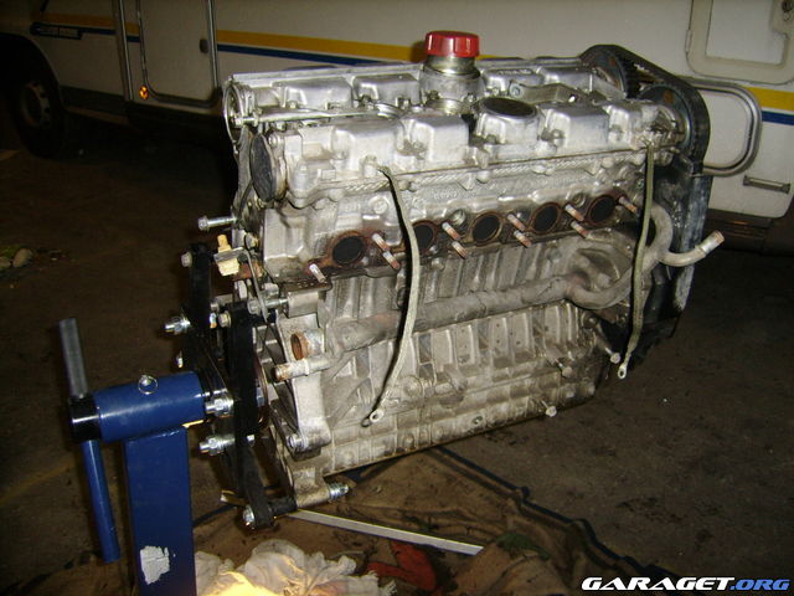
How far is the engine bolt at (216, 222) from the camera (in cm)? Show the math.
Edge pixels: (196, 223), (236, 222)
True size ≈ 4.6 cm
Size in the image = sqrt((236 - 196)^2 + (223 - 222)^2) = 40 px
Focal length ≈ 800 px
Depth = focal length * true size / size in the image = 800 * 4.6 / 40 = 92.0 cm
